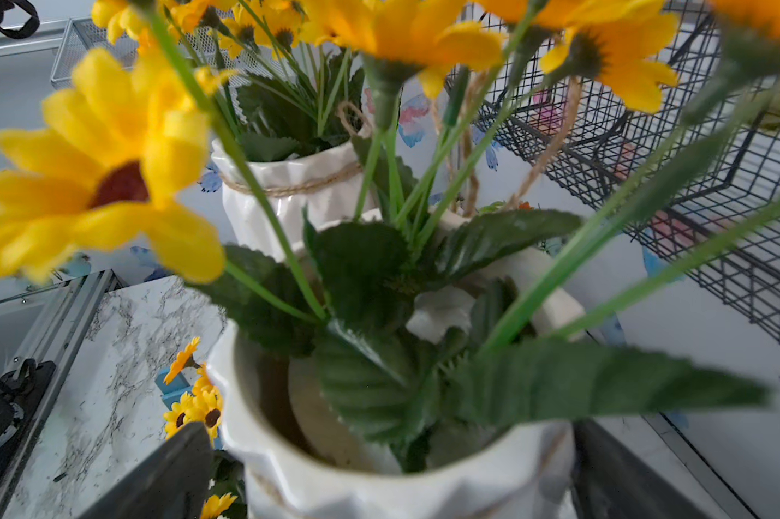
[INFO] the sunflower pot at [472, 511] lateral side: right
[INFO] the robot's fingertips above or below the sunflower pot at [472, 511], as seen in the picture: above
